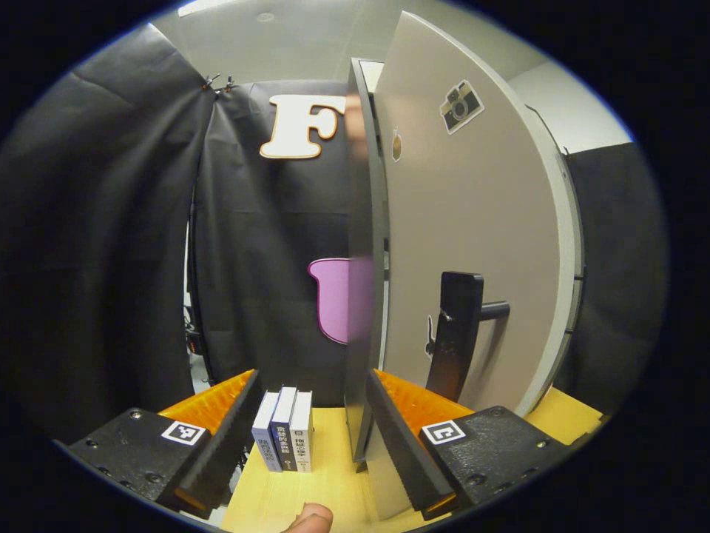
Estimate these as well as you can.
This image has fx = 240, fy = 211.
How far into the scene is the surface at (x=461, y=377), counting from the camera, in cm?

roughly 11.2 cm

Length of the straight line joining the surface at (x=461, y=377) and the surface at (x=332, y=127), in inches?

roughly 29.0 in

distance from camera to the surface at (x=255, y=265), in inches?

roughly 24.0 in

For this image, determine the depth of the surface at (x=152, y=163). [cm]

roughly 35.2 cm

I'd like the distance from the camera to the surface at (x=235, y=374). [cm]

roughly 57.9 cm

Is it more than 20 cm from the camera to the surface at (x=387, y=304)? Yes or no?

yes

